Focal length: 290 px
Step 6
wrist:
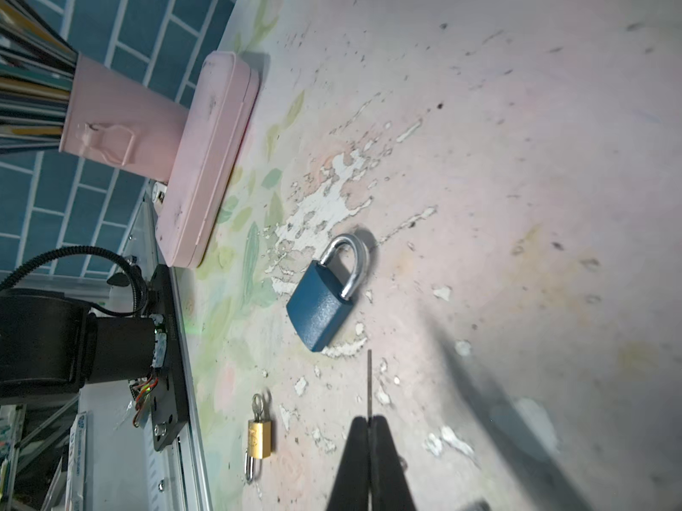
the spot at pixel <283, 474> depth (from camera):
18.0 centimetres
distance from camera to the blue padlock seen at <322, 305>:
16.0 centimetres
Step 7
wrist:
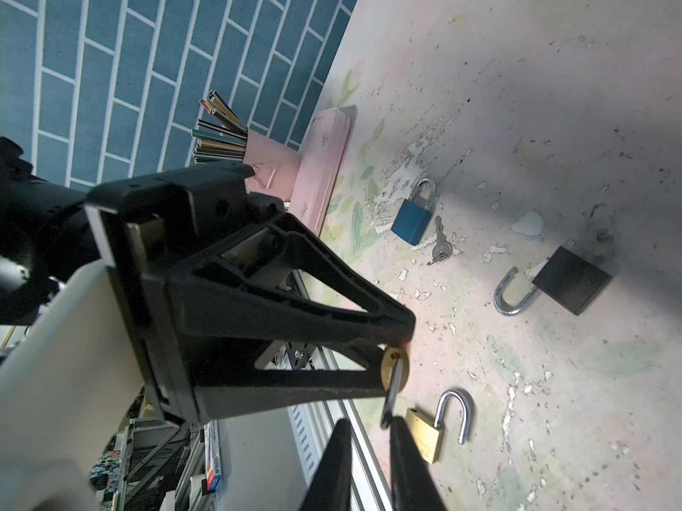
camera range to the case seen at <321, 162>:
44.1 centimetres
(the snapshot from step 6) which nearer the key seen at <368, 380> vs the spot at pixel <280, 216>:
The key seen at <368, 380>
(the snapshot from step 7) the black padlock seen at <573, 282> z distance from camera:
16.3 centimetres
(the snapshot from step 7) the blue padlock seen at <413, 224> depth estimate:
28.3 centimetres
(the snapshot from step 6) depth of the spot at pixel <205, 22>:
43.0 centimetres
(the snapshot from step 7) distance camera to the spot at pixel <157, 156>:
58.6 centimetres
